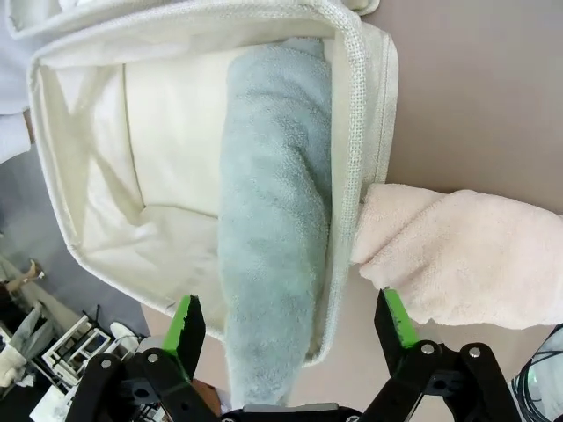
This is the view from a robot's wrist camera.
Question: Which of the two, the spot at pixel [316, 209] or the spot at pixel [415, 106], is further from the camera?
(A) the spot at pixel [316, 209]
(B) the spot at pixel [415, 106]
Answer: B

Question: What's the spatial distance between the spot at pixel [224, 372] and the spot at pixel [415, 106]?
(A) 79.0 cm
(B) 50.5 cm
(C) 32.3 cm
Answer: B

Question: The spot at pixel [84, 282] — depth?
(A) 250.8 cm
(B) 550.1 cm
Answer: A

